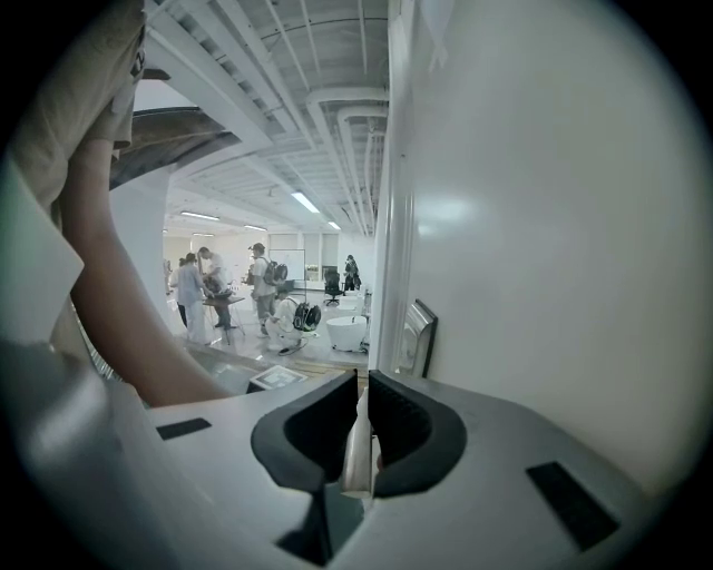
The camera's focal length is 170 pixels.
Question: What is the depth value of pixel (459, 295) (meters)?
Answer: 0.11 m

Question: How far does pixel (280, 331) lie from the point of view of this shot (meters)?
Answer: 2.86 m

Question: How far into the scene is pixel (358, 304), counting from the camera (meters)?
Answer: 3.74 m

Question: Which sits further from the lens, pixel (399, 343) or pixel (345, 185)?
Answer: pixel (345, 185)

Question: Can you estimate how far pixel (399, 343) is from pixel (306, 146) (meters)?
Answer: 1.91 m

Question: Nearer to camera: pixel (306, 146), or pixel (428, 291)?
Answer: pixel (428, 291)

